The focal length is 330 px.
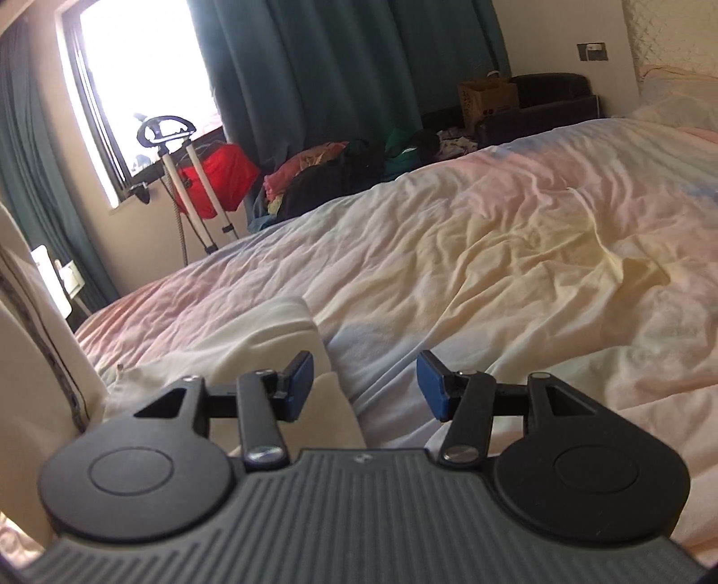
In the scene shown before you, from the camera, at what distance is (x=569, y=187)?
460 millimetres

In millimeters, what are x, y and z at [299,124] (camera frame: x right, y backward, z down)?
(-306, -1382, -711)

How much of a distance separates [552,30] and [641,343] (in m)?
1.598

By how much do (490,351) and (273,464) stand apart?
24.8 cm

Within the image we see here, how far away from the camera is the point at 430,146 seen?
3.801ft

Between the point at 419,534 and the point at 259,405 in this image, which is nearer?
the point at 419,534

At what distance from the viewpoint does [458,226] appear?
18.38 inches

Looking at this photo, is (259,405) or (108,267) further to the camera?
(108,267)

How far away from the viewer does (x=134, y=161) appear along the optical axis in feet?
4.945

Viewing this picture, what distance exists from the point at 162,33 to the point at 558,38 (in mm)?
2022

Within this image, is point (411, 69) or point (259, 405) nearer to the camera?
point (259, 405)

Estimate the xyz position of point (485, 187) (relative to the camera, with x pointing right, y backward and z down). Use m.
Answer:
(0.204, -0.527, -0.157)

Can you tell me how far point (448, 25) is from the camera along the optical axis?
1269 mm

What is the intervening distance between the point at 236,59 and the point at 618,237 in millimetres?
1574

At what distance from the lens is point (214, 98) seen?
127.0 cm

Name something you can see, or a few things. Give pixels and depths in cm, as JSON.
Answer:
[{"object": "bed", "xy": [493, 224], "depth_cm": 44.5}]

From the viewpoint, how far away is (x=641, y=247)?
30.8cm

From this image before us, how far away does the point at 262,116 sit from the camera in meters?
1.335
